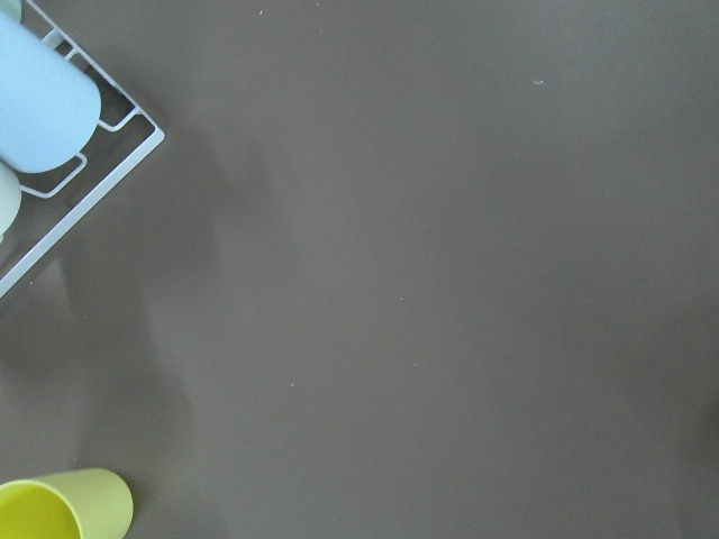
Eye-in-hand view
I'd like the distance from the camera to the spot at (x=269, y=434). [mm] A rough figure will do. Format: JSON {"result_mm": 370}
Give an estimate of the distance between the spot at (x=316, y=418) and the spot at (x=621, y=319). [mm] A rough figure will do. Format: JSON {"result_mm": 228}
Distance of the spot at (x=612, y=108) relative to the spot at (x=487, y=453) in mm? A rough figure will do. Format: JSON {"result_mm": 273}
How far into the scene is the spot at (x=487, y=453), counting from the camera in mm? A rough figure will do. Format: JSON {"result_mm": 362}
